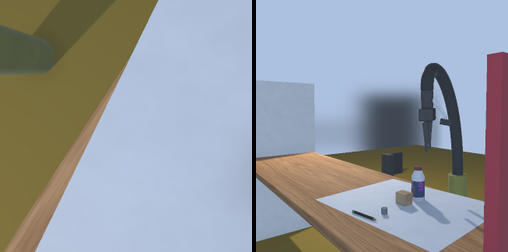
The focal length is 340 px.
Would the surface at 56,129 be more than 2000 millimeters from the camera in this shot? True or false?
False
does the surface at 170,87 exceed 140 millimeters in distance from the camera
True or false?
True
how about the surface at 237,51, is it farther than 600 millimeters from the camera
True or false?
False
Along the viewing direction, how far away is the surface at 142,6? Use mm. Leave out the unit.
839
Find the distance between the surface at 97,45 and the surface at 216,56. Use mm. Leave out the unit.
629
